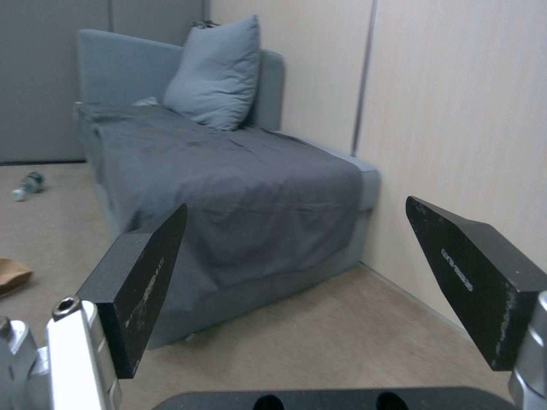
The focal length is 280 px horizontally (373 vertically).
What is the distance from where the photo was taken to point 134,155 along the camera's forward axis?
66.1 centimetres

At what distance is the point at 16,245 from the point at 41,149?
0.84 metres

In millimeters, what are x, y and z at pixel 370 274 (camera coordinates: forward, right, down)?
(1064, 365, 197)

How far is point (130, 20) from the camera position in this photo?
63.31 inches

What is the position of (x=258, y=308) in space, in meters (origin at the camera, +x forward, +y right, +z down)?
(0.824, -0.048, 0.228)

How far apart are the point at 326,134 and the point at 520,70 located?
60.1cm

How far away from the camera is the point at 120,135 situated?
793mm

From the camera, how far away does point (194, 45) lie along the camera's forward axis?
4.747ft

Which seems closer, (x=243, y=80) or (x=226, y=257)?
(x=226, y=257)

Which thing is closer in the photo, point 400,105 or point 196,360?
point 196,360

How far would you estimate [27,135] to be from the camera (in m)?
1.43

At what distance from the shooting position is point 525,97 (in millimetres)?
658

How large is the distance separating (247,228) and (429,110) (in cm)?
59.6

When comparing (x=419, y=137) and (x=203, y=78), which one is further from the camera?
(x=203, y=78)

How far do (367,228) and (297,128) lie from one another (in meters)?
0.46

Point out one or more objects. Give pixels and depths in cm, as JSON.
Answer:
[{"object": "small bottle", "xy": [28, 185], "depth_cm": 115.3}, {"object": "grey sofa", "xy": [228, 188], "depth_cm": 64.7}]

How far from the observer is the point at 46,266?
0.80 metres

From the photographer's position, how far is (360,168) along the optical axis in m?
0.95
